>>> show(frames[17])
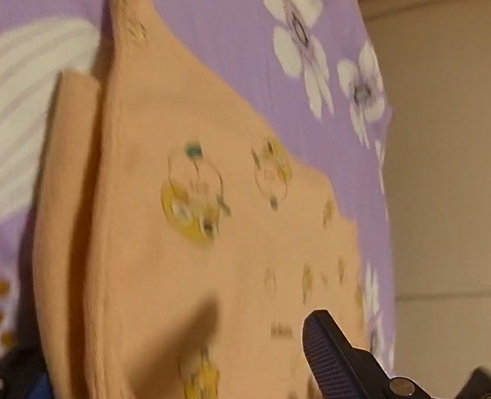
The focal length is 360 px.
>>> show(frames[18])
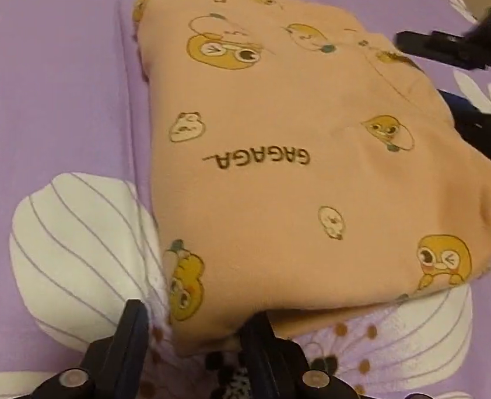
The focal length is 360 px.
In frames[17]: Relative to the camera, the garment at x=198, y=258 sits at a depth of 12.9 cm.
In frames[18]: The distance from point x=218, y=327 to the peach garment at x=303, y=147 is 6.8 cm.
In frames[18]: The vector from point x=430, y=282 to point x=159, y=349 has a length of 10.2 cm.
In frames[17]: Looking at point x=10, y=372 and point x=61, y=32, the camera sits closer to point x=10, y=372.
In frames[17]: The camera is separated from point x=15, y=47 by 8.4 cm.
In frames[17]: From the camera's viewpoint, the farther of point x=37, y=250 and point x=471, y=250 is point x=471, y=250.
